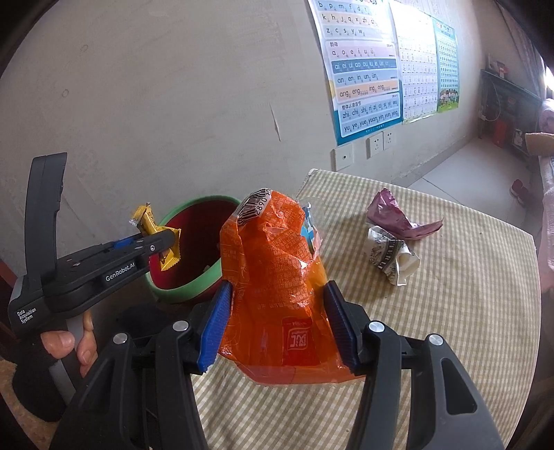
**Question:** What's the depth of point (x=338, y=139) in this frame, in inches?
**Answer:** 24.8 in.

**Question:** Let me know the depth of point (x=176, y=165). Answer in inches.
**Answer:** 18.1 in.

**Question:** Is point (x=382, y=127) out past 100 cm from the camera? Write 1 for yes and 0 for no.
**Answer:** 0

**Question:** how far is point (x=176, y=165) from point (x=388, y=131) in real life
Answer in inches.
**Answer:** 30.7 in.

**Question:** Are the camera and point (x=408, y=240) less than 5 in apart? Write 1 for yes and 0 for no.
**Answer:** 0

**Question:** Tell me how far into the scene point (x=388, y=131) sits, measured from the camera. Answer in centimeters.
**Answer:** 70.7 cm.

